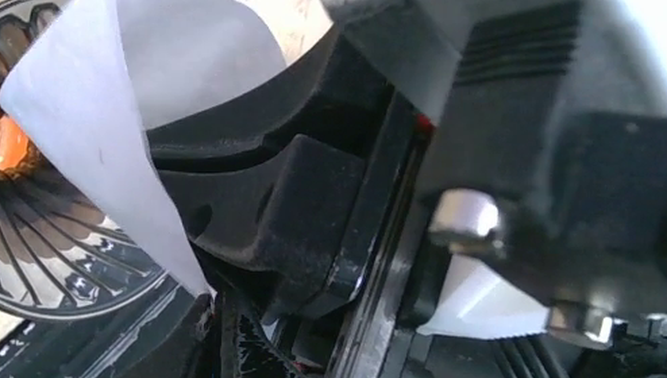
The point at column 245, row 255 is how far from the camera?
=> 99 millimeters
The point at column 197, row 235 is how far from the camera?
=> 122 millimeters
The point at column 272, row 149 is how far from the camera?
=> 116 millimeters
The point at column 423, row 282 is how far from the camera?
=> 90 millimeters
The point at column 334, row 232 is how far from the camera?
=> 90 millimeters
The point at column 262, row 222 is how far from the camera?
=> 92 millimeters
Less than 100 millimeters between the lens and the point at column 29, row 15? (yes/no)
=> no
